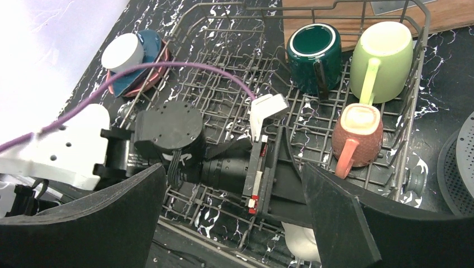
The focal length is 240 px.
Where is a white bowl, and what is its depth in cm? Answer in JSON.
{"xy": [122, 55], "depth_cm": 58.7}
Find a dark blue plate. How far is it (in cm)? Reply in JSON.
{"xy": [148, 37], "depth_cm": 62.7}
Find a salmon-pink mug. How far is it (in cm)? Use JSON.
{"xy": [358, 134], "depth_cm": 29.0}
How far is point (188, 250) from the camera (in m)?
0.408
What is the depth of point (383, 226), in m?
0.067
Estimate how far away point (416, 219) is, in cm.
5.8
